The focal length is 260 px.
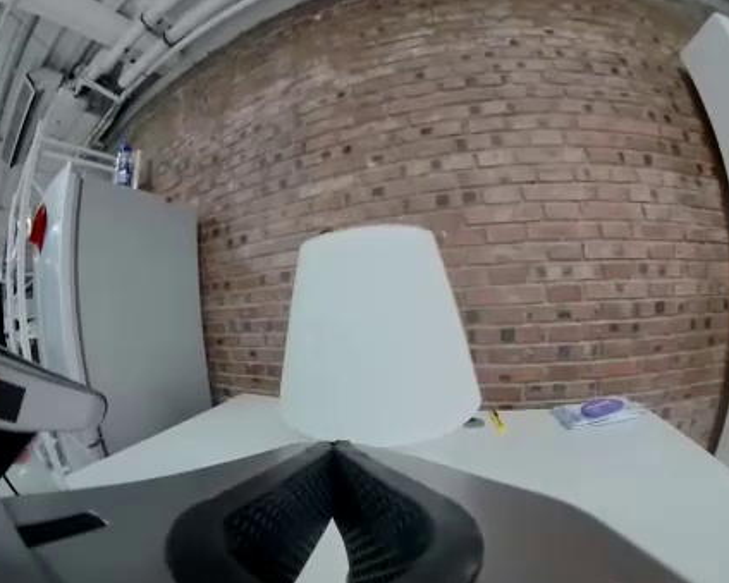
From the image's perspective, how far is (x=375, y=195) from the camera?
81.1 cm

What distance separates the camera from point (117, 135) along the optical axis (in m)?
1.326

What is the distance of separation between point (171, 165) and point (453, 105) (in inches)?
53.23

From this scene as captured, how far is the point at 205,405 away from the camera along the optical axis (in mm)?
911

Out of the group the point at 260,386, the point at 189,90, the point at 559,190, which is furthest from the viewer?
the point at 189,90

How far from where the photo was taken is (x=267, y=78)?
0.931 meters

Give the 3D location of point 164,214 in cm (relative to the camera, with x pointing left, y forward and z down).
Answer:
(73.6, 79.3, -30.5)

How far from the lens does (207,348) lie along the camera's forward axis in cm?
102.5

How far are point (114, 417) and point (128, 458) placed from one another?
0.996 feet

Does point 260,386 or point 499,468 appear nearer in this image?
point 499,468

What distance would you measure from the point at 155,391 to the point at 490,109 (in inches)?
57.17

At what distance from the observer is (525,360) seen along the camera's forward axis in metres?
0.694

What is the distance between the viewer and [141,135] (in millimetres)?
1212

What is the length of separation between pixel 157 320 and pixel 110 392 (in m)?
0.295

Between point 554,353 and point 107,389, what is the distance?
1.337 metres

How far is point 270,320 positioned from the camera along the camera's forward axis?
0.924 metres

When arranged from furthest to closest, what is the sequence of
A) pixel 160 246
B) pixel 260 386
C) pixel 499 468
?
1. pixel 260 386
2. pixel 160 246
3. pixel 499 468

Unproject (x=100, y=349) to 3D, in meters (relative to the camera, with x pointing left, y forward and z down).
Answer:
(0.769, 0.528, 0.159)

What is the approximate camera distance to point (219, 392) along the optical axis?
3.314 feet

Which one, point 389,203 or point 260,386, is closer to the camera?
point 389,203

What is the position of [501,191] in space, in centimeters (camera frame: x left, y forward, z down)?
(-40.1, 70.9, -29.3)

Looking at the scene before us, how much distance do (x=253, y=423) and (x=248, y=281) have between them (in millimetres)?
561
